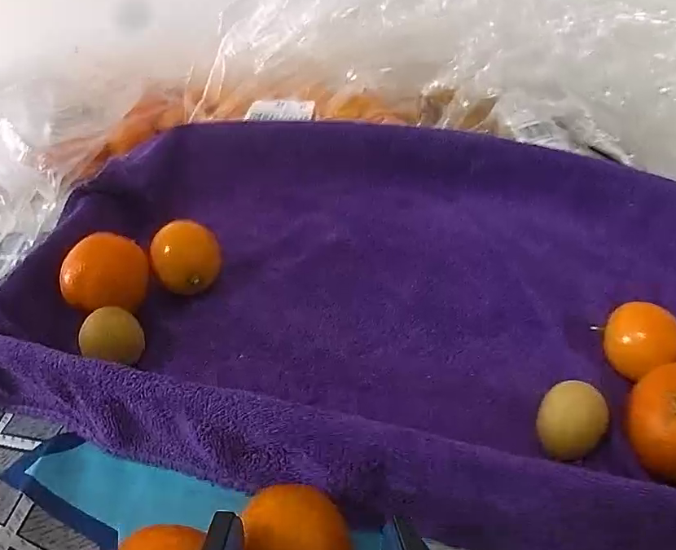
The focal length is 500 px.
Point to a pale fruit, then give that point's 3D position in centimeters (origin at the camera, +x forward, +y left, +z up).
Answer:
(572, 419), at (14.0, -7.4, -4.1)

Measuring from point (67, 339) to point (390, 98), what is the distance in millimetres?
264

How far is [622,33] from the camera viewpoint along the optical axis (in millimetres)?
279

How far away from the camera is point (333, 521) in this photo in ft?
0.388

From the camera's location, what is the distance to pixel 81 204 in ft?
0.812

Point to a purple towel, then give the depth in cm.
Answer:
(383, 213), 26.8 cm

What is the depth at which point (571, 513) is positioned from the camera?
0.109 metres

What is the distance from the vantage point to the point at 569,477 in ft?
0.356

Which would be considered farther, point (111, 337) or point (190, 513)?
point (111, 337)

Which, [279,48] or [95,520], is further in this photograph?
[279,48]

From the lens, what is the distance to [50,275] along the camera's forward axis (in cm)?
21.7

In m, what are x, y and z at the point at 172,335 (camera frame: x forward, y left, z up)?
(0.204, 0.070, -0.024)

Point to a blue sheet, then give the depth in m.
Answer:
(138, 482), 0.153 m

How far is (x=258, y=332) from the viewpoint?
0.665 ft

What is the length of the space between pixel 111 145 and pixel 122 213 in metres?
0.096

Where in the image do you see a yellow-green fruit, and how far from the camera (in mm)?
(111,336), 182 mm

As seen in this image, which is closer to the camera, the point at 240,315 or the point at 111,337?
the point at 111,337

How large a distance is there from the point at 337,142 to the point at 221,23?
16.9cm

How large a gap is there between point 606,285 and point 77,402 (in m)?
0.230

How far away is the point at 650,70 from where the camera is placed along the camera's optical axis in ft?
0.938

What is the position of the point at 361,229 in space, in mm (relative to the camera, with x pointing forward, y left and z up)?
(256, -12, 24)
